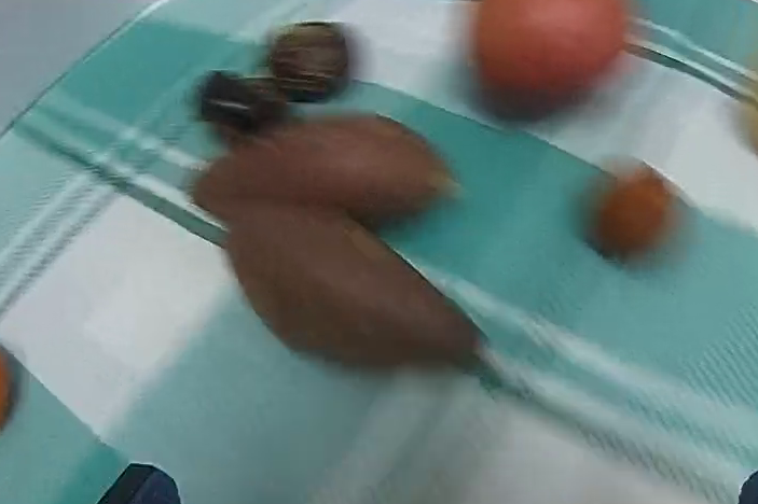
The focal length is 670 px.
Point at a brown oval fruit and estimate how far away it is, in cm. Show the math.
Location: (328, 289)
Edges: (333, 360), (369, 232)
Span in pixels = sqrt((369 - 333)**2 + (360 - 232)**2) = 133 px
Real span ~ 3.6 cm
Distance from the camera = focal length * real span / span in pixels = 670 * 3.6 / 133 = 18.1 cm
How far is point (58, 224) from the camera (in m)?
0.228
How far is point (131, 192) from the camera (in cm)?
23.6
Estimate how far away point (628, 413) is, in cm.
17.9
